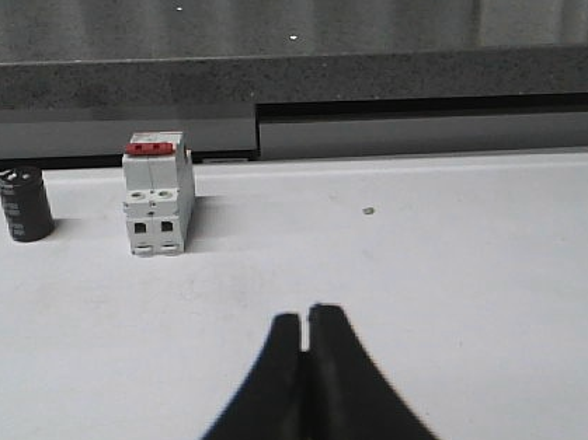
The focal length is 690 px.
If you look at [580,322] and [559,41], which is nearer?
[580,322]

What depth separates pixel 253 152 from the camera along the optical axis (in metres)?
0.58

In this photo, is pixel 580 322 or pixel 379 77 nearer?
pixel 580 322

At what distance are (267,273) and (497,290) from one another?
14.3cm

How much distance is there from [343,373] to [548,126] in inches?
21.21

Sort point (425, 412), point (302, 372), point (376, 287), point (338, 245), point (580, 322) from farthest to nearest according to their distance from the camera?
point (338, 245) → point (376, 287) → point (580, 322) → point (425, 412) → point (302, 372)

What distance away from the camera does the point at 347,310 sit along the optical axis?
0.41 metres

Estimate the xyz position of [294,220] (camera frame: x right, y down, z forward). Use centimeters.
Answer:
(0.0, 0.0, 49.9)

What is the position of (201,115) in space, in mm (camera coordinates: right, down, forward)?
(-76, -85, 559)

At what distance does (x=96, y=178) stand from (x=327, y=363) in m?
0.50

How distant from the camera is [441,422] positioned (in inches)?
13.34

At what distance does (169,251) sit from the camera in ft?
1.52

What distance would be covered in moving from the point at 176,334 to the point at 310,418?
1.032 feet

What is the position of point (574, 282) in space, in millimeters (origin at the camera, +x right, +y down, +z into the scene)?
(172, 38, 427)

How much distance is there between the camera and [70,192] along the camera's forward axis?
1.797 ft

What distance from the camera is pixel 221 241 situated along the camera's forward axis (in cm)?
47.9

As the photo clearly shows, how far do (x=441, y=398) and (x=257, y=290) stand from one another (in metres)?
0.13

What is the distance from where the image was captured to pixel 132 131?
1.863 feet

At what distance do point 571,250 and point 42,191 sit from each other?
358 mm

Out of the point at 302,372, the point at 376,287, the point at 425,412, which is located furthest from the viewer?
the point at 376,287

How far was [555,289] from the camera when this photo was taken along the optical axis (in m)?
0.42

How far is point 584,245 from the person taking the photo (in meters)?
0.46
